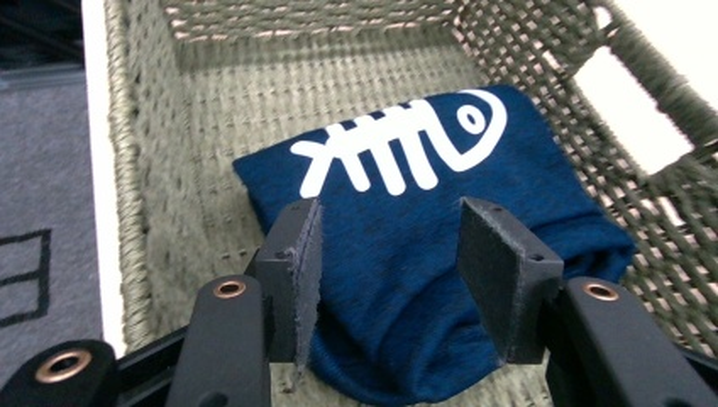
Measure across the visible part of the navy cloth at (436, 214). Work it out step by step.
True size ≈ 15.4 cm
Opposite edges: (396, 107), (495, 368)
Size in the image = sqrt((495 - 396)^2 + (368 - 107)^2) = 279 px
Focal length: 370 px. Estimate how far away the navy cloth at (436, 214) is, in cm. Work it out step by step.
Depth = focal length * true size / size in the image = 370 * 15.4 / 279 = 20.4 cm
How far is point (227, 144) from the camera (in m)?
0.261
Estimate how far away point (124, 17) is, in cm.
15.1
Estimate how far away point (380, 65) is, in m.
0.324
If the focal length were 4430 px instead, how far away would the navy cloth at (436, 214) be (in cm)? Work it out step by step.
Depth = focal length * true size / size in the image = 4430 * 15.4 / 279 = 244.5 cm
